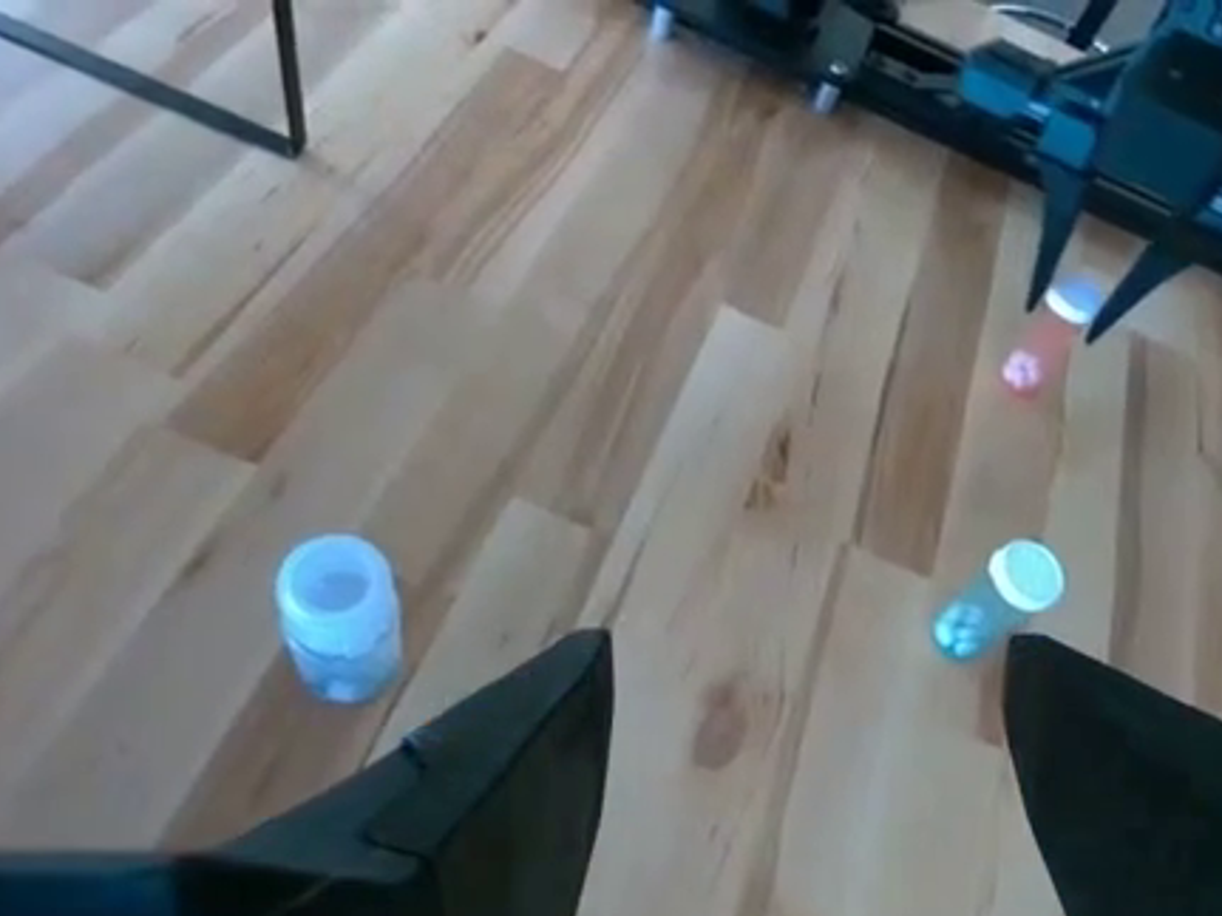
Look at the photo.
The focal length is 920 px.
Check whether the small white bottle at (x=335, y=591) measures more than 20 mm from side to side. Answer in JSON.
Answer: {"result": true}
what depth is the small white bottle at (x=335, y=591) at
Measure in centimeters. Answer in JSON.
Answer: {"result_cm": 26.5}
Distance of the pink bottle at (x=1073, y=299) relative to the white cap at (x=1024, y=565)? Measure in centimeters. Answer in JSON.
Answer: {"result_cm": 15.9}
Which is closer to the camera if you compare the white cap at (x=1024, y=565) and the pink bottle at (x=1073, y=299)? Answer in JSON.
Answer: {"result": "white cap"}
